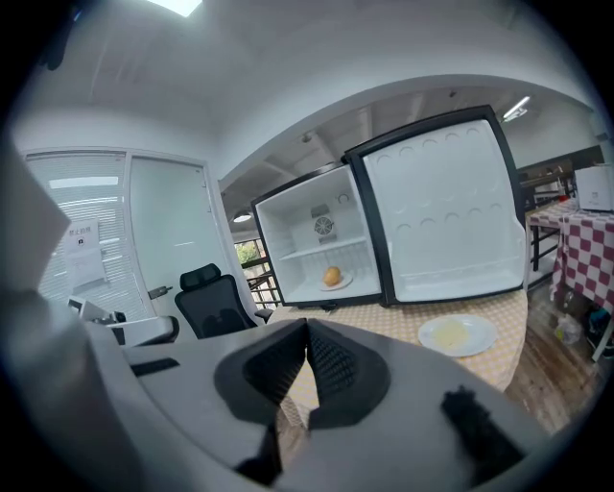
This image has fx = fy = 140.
Q: What's the front-to-back distance from the surface at (335, 245) to the surface at (221, 184), relative to the camera (millimetres)? No need to be exact.
A: ~1244mm
Q: Based on this photo, what's the distance between the surface at (385, 144) and the surface at (221, 184) (millimetres)? No need to be exact.
A: ~2113mm
Q: Does the surface at (286, 120) lie farther from the camera than the surface at (413, 138)? (Y/N)
A: Y
Q: Are the camera and the surface at (385, 144) separated by more than 500mm? (Y/N)
A: N
Q: how much farther is the surface at (224, 131) compared to the surface at (232, 305)
Measure in millimetres. No need to be exact.
A: ~503mm
